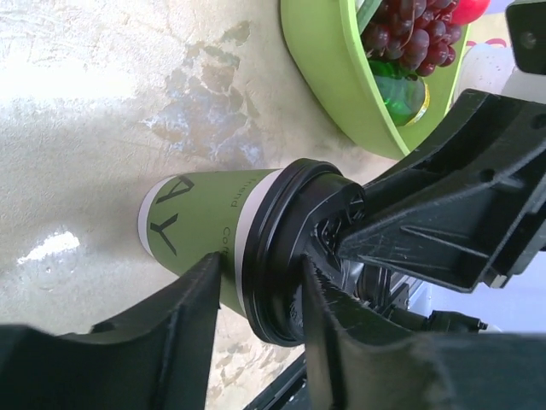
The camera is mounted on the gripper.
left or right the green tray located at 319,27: right
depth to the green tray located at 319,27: 238 millimeters
